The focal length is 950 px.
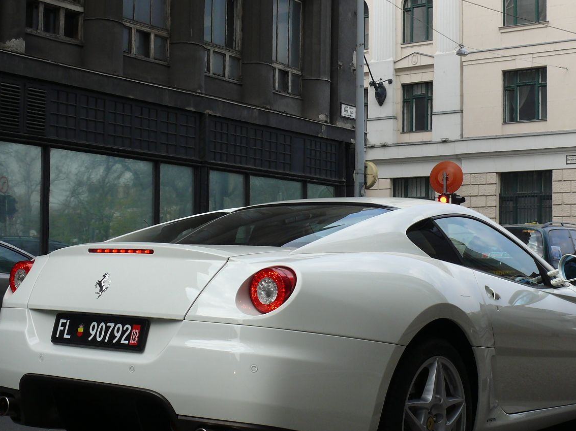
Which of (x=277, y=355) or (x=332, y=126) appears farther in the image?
(x=332, y=126)

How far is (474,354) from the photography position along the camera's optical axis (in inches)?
170

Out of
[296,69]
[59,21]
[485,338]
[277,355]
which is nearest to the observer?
[277,355]

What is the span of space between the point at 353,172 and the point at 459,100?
54.9 feet

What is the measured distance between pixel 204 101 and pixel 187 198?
189 centimetres

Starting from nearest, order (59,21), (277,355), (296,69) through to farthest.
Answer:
(277,355) < (59,21) < (296,69)

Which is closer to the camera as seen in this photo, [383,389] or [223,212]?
[383,389]

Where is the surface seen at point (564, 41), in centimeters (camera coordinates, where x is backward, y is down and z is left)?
(-3550, -649, -1028)

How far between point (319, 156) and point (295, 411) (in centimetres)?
1816

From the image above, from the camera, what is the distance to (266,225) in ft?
14.6

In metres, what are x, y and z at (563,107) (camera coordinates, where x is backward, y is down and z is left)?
(-35.35, -4.01, -10.24)

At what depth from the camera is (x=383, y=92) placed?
130 ft

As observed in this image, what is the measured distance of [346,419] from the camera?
11.7ft

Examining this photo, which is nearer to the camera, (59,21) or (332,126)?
(59,21)

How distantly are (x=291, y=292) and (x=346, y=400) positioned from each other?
462mm

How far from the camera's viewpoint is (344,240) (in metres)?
4.12

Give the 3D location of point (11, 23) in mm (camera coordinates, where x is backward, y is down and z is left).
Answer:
(-15337, -3037, 4366)

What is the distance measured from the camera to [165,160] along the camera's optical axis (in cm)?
1793

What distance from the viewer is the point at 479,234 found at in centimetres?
495

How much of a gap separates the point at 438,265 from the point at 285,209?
87 cm

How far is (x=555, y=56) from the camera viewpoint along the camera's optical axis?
117 feet

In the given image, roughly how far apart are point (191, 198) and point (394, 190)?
22367mm

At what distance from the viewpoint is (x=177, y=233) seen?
15.2 feet
